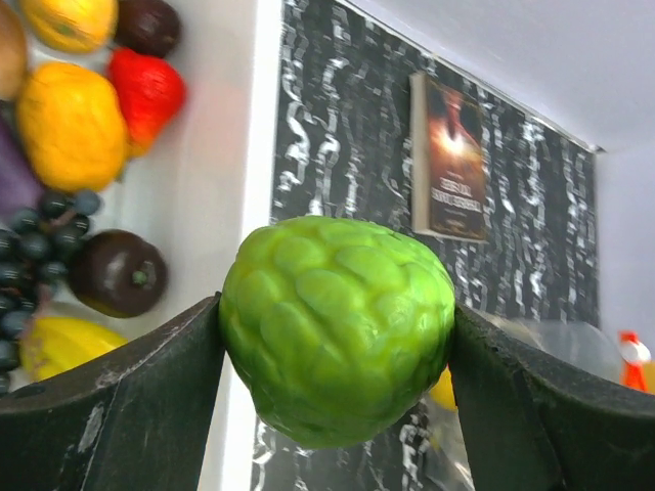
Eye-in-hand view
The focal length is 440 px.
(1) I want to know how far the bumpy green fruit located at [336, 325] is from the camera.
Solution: 10.7 centimeters
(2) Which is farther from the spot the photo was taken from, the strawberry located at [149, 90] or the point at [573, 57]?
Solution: The point at [573, 57]
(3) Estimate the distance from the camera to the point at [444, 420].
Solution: 55.3 centimeters
